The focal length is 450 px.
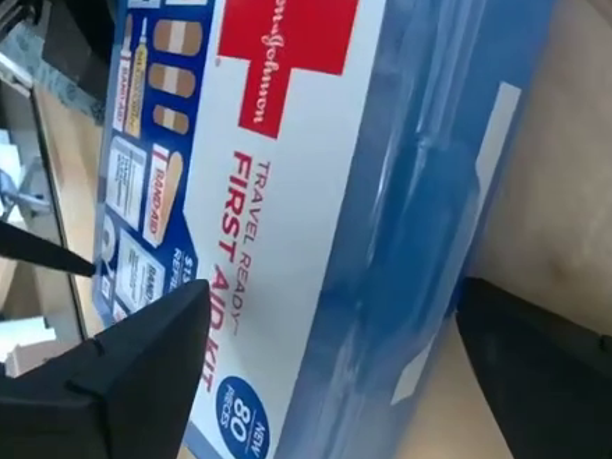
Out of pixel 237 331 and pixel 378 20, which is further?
pixel 237 331

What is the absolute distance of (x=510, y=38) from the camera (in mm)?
80

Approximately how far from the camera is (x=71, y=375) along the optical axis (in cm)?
6.1

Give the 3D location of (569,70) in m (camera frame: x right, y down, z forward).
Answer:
(0.053, -0.032, 0.090)

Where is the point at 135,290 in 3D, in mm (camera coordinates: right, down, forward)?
(-58, 21, 155)

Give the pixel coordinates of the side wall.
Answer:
(470, 243)

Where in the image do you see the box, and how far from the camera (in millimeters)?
(318, 187), 91 millimeters

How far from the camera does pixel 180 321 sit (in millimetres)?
84

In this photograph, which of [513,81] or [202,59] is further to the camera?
[202,59]

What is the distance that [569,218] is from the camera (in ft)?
0.299

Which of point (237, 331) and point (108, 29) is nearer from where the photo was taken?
point (237, 331)

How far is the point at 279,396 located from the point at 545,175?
0.246ft

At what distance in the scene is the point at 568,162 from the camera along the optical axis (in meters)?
0.091

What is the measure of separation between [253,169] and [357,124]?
3.1 cm

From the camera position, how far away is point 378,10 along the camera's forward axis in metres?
0.079

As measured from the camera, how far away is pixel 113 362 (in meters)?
0.066

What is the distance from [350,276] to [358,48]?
0.042 metres

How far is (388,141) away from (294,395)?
0.058m

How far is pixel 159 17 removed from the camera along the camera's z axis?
0.135 metres
